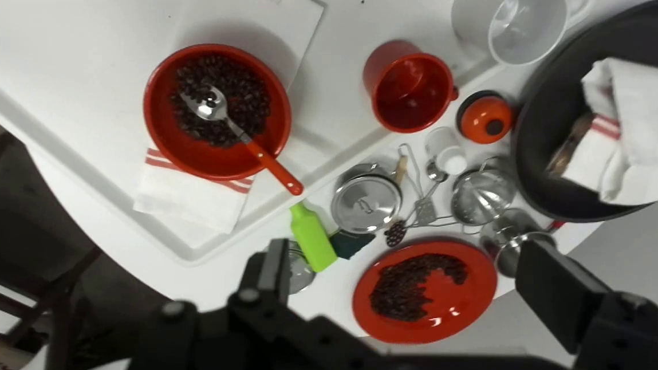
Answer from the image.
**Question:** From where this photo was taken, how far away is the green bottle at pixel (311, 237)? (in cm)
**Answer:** Approximately 57.9 centimetres.

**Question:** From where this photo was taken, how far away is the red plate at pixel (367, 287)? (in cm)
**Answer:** Approximately 66.9 centimetres.

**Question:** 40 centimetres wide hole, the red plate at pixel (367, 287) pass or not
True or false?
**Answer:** true

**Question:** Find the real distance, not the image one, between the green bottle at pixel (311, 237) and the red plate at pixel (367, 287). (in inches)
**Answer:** They're about 6.0 inches apart.

